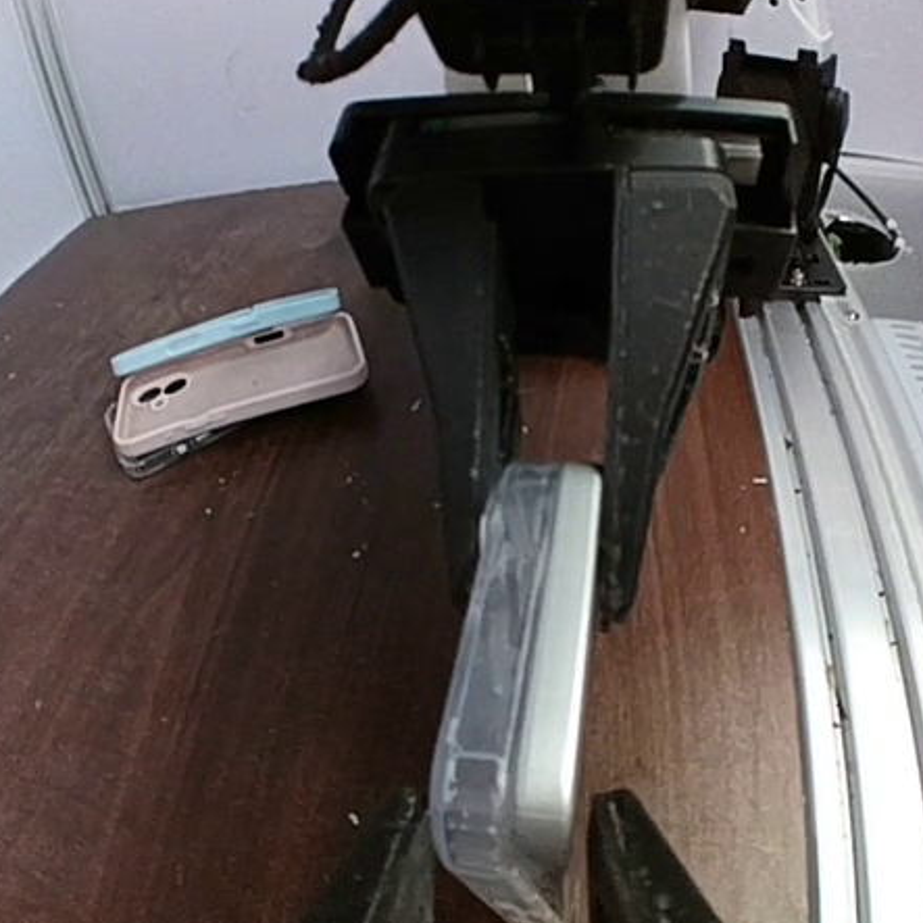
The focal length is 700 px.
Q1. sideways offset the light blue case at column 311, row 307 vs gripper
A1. Left by 4.8 inches.

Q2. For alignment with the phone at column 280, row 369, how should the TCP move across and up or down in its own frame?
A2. Left by 5.3 inches, down by 1.1 inches.

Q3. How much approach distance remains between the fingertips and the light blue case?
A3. 13.8 inches.

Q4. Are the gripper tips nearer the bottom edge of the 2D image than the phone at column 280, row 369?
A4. Yes.

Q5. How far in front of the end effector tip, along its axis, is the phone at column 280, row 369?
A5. 12.4 inches.

